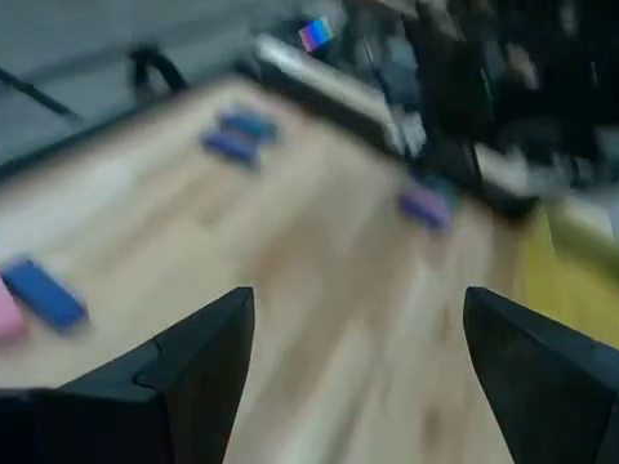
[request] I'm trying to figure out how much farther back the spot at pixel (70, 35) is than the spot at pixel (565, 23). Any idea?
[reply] 73.6 inches
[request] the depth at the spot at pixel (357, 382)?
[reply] 15.1 inches
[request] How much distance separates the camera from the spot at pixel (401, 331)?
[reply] 17.2 inches
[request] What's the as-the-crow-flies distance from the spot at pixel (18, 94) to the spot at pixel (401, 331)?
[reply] 79.6 inches
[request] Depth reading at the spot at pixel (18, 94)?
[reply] 70.9 inches
